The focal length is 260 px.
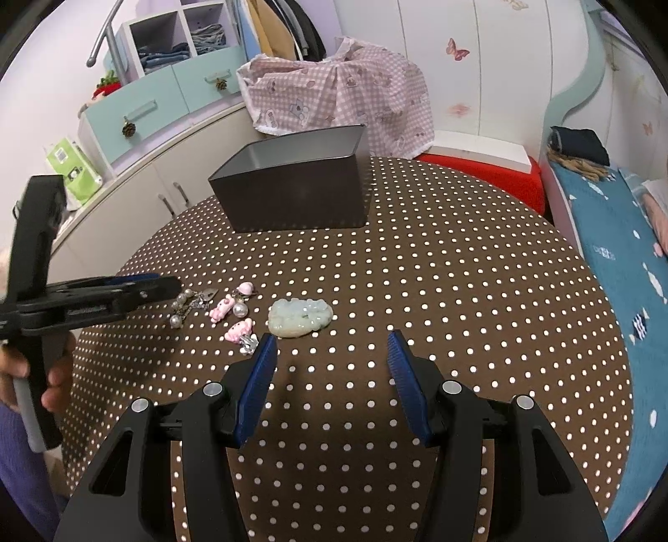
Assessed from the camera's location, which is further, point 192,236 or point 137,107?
point 137,107

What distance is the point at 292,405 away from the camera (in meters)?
0.134

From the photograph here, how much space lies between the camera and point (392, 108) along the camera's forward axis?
837 mm

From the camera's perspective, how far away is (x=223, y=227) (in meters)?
0.280

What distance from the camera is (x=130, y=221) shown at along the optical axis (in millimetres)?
630

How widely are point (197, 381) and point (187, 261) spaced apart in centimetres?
14.8

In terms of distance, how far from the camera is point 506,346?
0.414 ft

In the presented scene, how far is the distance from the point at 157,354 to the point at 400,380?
0.630 feet

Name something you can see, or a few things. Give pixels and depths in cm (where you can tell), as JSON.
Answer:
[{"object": "bunny charms", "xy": [239, 331], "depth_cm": 17.0}, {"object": "jade pendant", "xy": [301, 318], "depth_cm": 16.4}, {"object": "bed", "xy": [606, 250]}]

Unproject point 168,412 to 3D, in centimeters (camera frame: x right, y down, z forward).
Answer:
(-5.4, 4.5, 6.6)

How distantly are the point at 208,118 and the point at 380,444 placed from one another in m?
1.132

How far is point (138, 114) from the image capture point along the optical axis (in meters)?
0.571

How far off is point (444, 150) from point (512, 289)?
3.766ft

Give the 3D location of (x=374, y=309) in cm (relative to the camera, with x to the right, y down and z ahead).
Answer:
(2.9, 2.1, 16.6)

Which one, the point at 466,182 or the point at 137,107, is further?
the point at 137,107

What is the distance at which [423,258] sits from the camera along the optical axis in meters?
0.186

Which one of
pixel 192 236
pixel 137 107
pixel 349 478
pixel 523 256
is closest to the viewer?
pixel 349 478

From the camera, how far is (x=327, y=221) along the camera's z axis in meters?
0.228
